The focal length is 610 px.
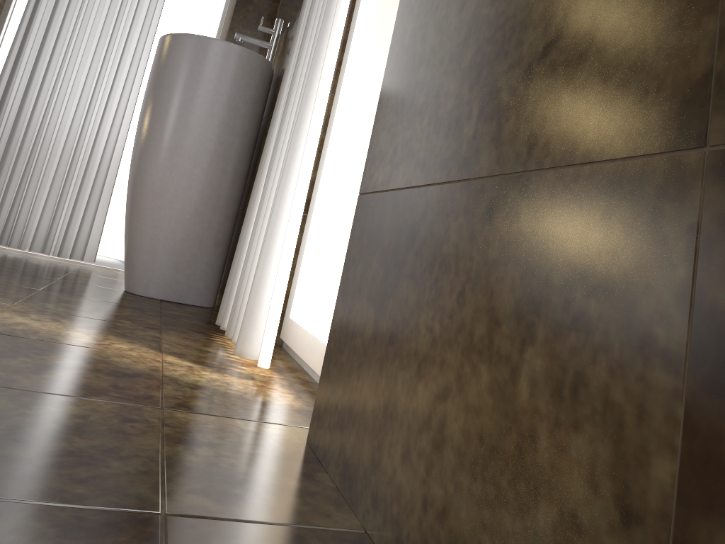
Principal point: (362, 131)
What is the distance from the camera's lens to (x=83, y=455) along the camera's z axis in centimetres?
65

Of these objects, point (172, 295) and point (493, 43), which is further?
point (172, 295)

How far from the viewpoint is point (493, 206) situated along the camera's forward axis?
1.79 feet

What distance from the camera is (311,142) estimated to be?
4.15ft

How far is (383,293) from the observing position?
0.74 metres

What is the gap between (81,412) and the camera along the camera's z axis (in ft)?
2.57

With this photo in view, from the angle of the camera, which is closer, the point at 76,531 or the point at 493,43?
the point at 76,531

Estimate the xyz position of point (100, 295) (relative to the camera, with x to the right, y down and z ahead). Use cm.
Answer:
(-80, 50, 186)

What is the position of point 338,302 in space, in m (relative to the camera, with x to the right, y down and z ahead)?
(-0.03, 0.25, 0.89)

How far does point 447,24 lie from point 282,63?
5.09 feet

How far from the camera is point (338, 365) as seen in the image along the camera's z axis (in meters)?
0.82

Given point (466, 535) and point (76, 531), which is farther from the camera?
point (76, 531)

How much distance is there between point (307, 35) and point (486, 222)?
1108 millimetres

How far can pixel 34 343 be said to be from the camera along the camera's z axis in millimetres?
1088

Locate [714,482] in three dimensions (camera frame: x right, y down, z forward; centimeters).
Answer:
(16, 16, 29)

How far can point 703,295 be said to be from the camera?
0.32 m

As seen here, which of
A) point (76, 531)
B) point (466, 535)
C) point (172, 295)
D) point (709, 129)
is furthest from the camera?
point (172, 295)

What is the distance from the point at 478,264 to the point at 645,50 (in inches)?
9.2

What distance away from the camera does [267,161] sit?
1.60 metres

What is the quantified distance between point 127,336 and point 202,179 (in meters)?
0.79

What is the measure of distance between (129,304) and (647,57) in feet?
5.70

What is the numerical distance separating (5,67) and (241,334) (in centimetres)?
203

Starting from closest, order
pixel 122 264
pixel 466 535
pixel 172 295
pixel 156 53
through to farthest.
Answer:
pixel 466 535
pixel 172 295
pixel 156 53
pixel 122 264
